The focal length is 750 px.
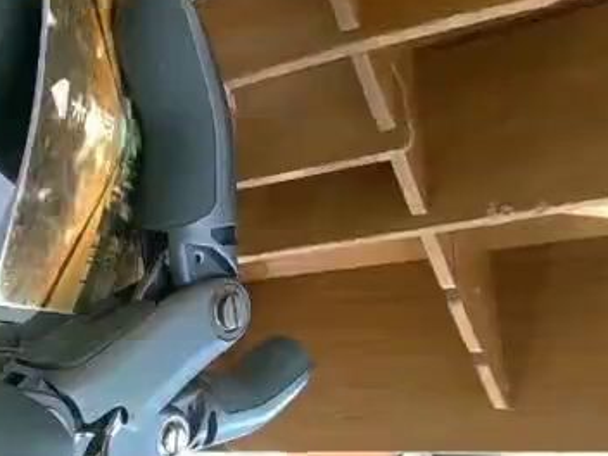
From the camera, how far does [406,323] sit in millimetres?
257

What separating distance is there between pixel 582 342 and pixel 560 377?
0.012 m

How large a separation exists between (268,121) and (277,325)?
0.107 m

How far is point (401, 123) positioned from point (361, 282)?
0.106 metres

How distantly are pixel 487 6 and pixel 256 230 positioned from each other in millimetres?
87

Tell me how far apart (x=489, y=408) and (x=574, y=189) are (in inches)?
3.40

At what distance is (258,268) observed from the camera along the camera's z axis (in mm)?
278

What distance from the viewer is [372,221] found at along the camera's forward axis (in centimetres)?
19.2

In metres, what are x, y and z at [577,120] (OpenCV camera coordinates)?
(0.060, -0.025, 0.180)

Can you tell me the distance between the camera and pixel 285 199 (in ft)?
0.677

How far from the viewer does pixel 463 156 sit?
0.618ft

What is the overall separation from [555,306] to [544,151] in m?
0.076

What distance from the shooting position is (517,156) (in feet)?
0.601

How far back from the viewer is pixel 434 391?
24.4cm

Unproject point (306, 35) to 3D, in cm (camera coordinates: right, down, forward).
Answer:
(0.0, -4.1, 15.8)

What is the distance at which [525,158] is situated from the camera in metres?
0.182

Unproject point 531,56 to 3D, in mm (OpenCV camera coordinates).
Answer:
(53, -42, 191)

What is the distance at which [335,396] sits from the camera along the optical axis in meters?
0.255
